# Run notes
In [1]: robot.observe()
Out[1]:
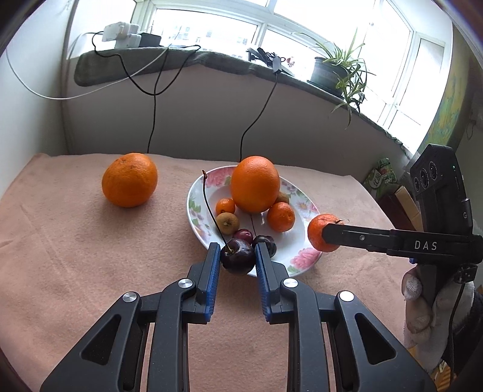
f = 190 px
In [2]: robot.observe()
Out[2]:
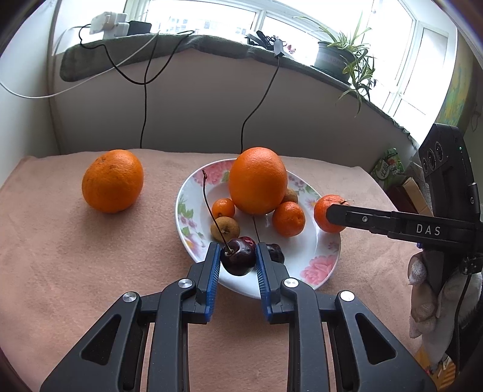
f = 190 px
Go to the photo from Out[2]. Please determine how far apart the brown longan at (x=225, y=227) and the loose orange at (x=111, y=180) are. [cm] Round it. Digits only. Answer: 12
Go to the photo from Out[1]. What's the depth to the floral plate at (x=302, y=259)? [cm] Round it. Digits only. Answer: 19
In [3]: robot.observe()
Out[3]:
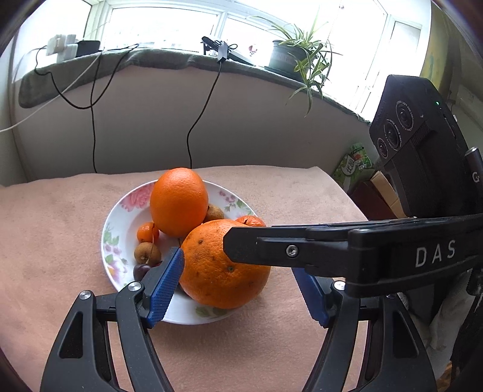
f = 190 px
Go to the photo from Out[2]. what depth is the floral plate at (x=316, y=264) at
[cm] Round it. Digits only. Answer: 16
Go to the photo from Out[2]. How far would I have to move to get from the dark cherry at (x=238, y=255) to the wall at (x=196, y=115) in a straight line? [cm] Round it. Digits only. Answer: 34
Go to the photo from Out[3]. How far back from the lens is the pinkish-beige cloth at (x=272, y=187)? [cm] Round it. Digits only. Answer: 34
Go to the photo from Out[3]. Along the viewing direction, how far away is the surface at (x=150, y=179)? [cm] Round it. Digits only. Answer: 27
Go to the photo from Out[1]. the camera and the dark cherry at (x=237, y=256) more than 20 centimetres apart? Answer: no
